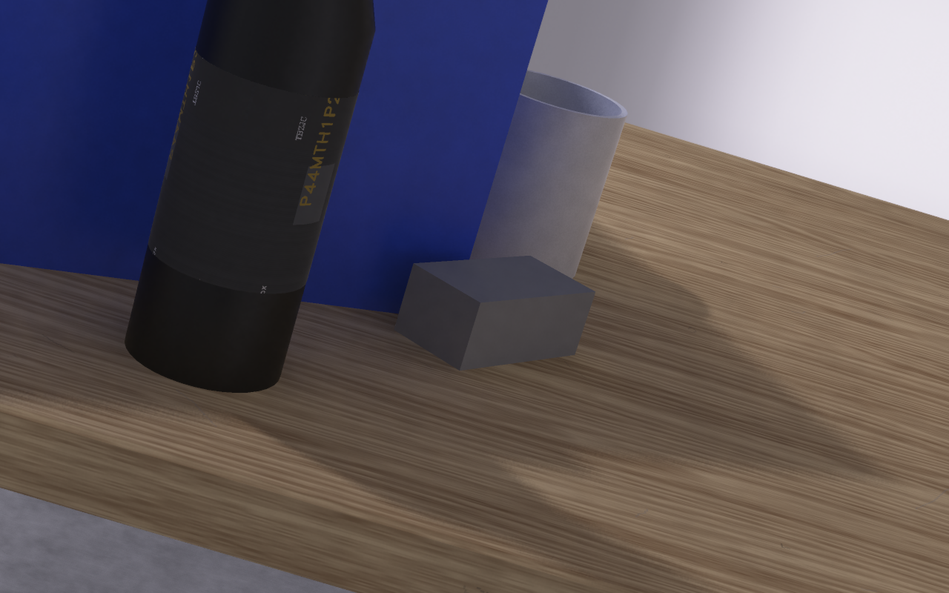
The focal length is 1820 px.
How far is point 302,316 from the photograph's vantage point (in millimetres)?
756

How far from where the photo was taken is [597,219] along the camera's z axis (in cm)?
103.7

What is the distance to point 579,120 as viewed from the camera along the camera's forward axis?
0.867m

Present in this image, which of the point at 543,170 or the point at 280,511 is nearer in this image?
the point at 280,511

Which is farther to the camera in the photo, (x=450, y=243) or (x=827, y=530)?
(x=450, y=243)

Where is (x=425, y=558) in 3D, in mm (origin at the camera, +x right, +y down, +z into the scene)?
(-16, 87, 606)

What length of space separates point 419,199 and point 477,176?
2.8 cm

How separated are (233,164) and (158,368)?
3.26 inches

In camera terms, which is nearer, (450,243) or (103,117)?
(103,117)

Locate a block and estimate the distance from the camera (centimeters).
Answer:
[493,311], 75.0 centimeters

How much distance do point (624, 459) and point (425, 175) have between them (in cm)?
15.2

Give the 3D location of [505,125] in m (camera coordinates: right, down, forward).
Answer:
(0.013, -0.073, 0.775)

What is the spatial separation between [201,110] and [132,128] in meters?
0.089

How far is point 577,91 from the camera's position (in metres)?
0.930

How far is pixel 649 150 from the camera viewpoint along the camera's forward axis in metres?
1.245

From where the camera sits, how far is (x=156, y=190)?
72.8 centimetres

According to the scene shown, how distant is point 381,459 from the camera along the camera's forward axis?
0.646 m

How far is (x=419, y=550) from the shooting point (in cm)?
60.5
